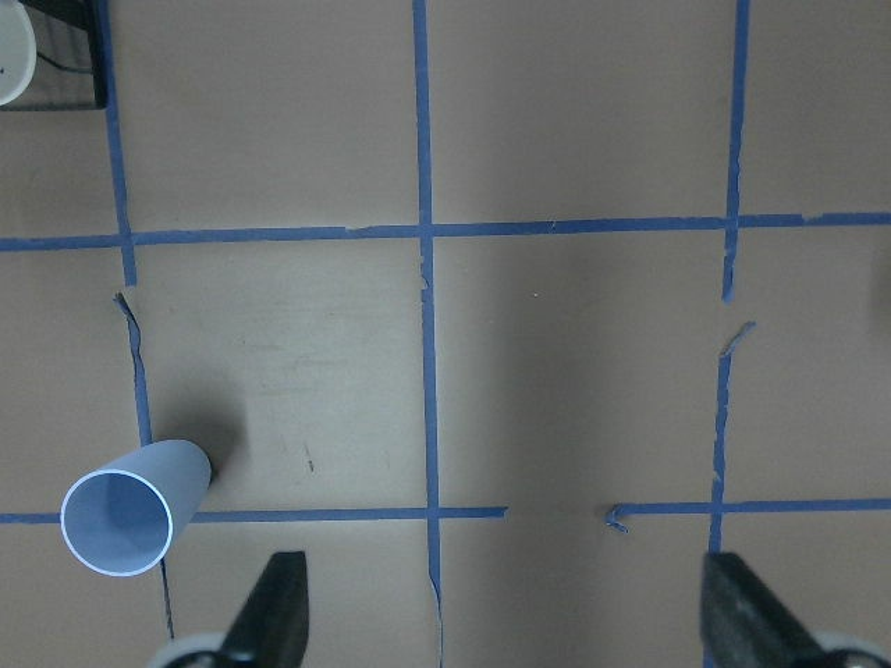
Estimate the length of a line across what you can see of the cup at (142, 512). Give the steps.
Real span ~ 7.7 cm
Edge pixels: (114, 459), (165, 554)
Span in the image = sqrt((165 - 114)**2 + (554 - 459)**2) = 108 px
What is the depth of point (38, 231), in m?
0.52
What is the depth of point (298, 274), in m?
0.52
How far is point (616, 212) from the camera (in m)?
0.51
